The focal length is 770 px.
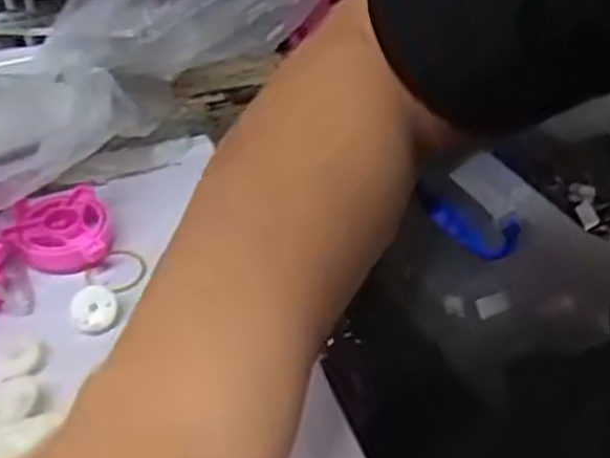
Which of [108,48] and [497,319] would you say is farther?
[497,319]

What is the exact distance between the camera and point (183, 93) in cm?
51.8

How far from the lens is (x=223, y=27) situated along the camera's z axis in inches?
17.61

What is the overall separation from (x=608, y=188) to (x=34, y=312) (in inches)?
28.12

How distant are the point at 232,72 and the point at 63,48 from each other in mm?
127

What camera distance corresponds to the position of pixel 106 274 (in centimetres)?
39.7

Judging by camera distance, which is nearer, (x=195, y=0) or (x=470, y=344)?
(x=195, y=0)

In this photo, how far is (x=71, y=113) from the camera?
1.357ft

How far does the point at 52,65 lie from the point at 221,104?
11.5cm

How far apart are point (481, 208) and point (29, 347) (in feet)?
1.303

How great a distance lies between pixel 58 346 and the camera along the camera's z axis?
1.185 ft

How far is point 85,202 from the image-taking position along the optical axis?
41.8 cm

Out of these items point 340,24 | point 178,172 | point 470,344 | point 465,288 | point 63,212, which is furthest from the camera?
point 465,288

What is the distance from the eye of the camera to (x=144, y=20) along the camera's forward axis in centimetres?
43.2

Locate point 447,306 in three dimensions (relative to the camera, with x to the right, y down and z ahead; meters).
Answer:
(0.148, 0.081, 0.802)

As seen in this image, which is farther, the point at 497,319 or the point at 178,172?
the point at 497,319

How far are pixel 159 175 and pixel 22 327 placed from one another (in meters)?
0.129

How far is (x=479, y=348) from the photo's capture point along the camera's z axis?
2.353 ft

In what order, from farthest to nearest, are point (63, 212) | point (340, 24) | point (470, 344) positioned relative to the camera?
point (470, 344) > point (63, 212) > point (340, 24)

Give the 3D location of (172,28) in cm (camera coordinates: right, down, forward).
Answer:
(-7.3, -11.0, 42.5)

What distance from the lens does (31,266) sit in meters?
0.393

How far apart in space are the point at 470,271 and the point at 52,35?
0.523 meters

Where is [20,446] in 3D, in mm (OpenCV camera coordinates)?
(-114, 87, 309)
